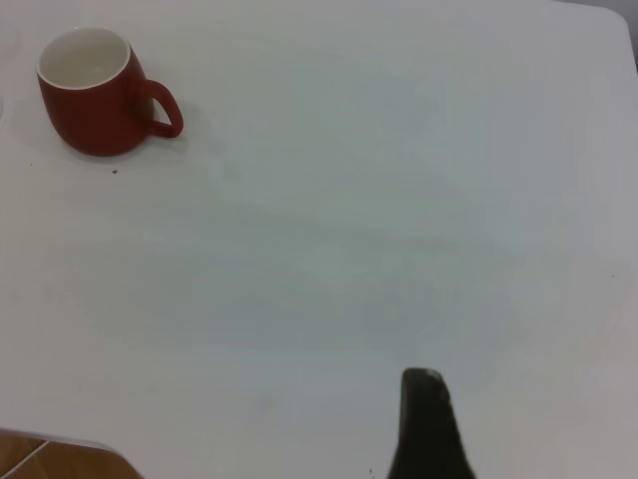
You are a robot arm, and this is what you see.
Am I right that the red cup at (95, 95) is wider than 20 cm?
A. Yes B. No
B
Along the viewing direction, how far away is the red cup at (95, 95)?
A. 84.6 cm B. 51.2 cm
B
